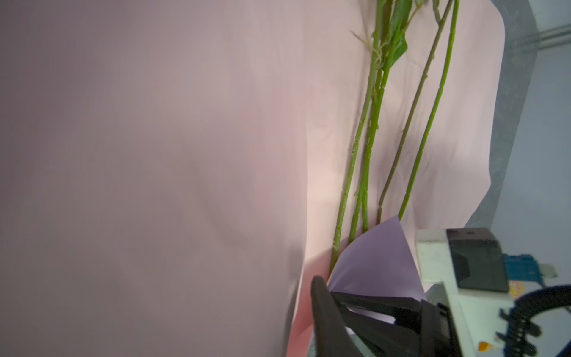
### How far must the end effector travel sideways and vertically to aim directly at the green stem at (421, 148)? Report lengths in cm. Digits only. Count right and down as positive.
[16.9, -0.3]

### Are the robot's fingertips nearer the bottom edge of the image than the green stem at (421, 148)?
yes

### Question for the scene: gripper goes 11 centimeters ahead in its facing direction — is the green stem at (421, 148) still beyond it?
yes

